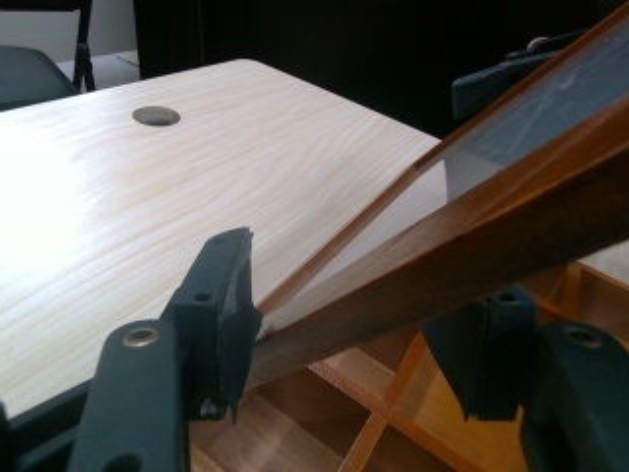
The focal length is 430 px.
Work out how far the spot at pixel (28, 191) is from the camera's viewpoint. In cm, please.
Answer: Looks like 32.0 centimeters.
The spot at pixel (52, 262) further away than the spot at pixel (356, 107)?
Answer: No
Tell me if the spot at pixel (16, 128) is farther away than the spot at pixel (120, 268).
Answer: Yes
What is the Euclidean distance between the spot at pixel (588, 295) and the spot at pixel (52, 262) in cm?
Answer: Roughly 36.2 centimeters in a straight line.
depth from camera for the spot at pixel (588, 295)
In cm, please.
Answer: Close to 29.9 centimeters.
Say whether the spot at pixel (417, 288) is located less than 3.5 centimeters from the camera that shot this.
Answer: No
